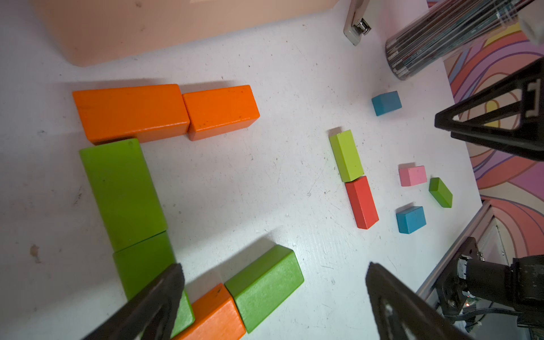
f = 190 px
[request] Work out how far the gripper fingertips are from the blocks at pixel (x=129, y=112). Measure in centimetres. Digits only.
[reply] 12.6
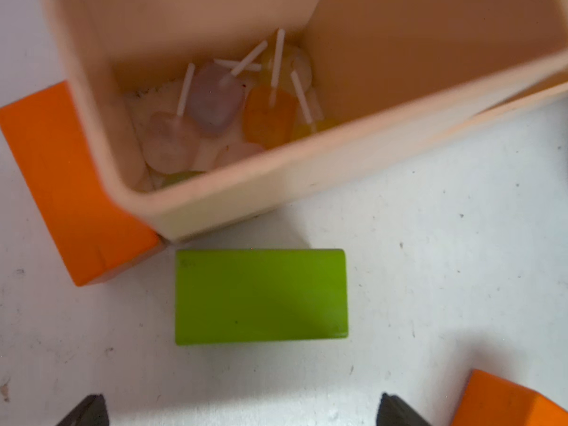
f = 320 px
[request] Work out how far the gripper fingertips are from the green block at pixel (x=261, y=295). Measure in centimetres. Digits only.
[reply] 3.5
